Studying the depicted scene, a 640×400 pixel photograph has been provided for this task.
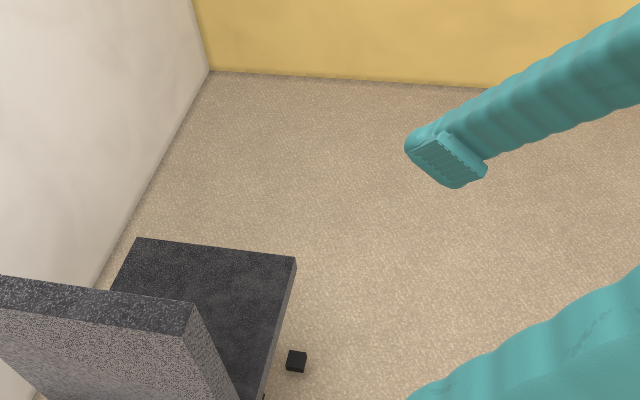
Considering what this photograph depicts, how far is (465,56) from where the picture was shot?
2672 millimetres

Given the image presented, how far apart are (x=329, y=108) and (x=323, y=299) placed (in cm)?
109.5

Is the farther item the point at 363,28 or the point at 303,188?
the point at 363,28

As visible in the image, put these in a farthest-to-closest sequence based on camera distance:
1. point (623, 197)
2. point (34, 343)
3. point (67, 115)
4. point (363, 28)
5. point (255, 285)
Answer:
point (363, 28)
point (623, 197)
point (67, 115)
point (255, 285)
point (34, 343)

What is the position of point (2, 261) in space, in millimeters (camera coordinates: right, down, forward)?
(-964, 187, 1680)

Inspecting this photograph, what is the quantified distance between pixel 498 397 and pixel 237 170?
2.433 meters

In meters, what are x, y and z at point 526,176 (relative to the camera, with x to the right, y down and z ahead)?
(0.889, -0.101, 2.381)

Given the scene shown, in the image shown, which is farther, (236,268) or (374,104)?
(374,104)

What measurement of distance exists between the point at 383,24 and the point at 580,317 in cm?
265.2

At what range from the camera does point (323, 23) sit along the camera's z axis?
2691mm

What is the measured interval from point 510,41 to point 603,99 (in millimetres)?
2542

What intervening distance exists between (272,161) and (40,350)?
162.0cm

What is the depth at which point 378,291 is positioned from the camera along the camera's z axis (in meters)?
2.061

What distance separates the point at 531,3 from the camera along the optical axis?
7.907 ft

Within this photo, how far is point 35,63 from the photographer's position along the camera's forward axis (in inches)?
68.10

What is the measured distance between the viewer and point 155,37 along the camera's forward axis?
2.439m

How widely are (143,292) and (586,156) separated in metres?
1.948

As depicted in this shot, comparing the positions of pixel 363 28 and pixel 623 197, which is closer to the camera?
pixel 623 197

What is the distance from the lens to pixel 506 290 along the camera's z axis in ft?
6.645

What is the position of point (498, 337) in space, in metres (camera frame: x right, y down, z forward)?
(0.615, 0.474, 1.908)

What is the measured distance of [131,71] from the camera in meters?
2.277

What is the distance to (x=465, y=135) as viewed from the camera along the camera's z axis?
0.321 metres

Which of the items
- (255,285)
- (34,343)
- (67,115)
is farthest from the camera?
(67,115)
